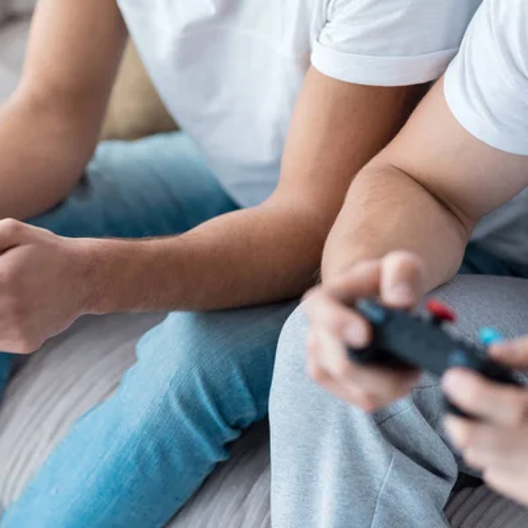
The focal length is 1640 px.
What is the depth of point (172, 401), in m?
1.601
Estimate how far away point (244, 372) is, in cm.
161.8
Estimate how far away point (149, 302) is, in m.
1.659
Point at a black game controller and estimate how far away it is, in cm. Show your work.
Position in the image: (427, 345)
Edges: (355, 306), (523, 378)
Apparent size = √((523 − 355)² + (378 − 306)²) = 183 px
Real size ≈ 13.5 cm
Distance = focal length × real size / apparent size = 1640 × 13.5 / 183 = 121.0 cm
